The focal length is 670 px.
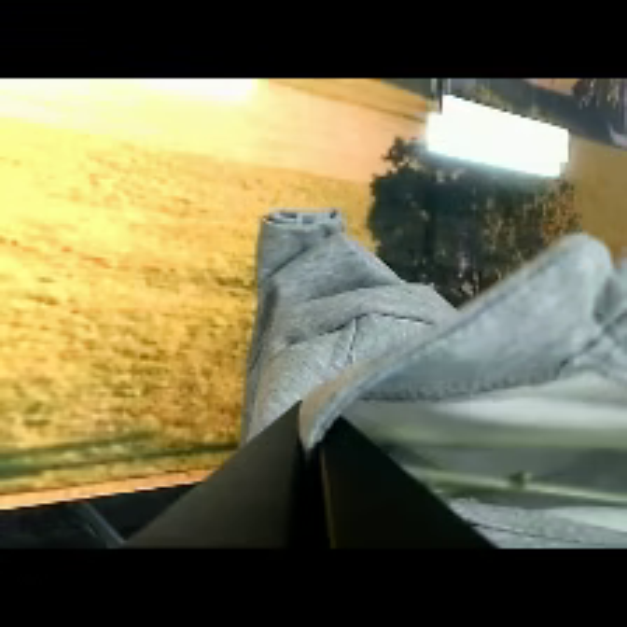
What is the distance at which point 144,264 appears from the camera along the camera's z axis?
32.8 centimetres

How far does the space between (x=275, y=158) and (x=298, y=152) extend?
1.5 centimetres

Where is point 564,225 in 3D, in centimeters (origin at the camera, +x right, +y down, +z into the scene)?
(20.4, -7.5, 50.6)

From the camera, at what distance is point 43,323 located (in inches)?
11.95

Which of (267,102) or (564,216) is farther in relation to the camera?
(564,216)

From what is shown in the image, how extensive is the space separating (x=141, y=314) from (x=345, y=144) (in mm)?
158

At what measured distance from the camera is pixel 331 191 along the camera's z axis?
387 millimetres

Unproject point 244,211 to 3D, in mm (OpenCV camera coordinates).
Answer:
(-25, -60, 358)

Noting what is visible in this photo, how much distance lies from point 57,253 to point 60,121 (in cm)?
5.9

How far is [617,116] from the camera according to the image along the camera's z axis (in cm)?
53.4

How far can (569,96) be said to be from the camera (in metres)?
0.499

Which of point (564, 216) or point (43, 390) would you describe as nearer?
point (43, 390)

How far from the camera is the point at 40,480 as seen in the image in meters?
0.307

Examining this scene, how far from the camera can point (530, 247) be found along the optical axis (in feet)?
1.595

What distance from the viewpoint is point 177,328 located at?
1.115 feet

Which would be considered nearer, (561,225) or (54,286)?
(54,286)

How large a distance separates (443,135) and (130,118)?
0.208 metres

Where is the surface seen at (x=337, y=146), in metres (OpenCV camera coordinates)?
(0.026, -0.102, 0.388)

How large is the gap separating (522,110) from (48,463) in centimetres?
38.3

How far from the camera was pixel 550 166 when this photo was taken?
493 mm

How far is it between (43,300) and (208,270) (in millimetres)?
84
